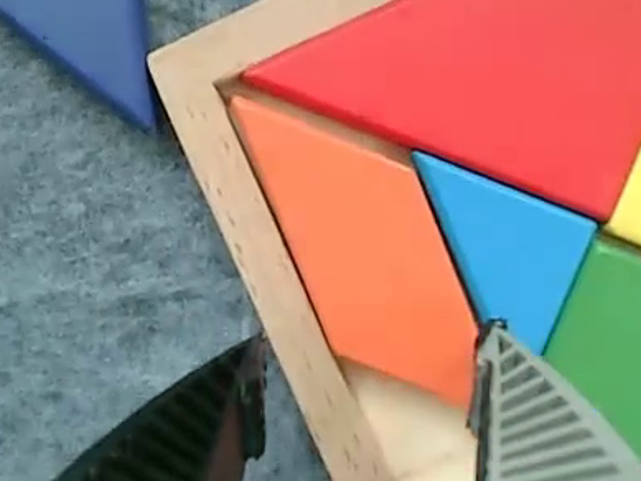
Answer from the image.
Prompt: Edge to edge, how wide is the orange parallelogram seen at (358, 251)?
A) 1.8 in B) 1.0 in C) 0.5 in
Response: B

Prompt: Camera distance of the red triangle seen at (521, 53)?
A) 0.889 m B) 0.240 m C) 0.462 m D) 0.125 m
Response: D

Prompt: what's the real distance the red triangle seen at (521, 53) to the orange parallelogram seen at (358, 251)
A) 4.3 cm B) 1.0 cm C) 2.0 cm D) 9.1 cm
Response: A

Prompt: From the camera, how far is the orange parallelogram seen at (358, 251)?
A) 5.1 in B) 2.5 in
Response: A

